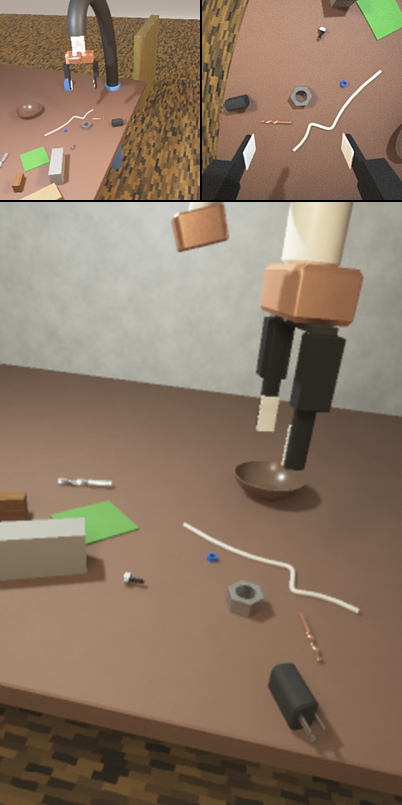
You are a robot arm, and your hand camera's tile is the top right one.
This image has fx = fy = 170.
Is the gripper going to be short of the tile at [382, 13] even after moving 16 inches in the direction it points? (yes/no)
No
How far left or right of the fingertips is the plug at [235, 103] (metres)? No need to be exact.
Left 0.13 metres
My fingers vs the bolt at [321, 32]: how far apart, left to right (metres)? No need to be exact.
Right 0.05 metres
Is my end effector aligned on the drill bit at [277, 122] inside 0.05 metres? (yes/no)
No
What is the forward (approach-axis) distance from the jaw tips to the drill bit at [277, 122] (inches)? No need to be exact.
Approximately 8 inches
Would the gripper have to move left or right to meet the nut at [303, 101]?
Right
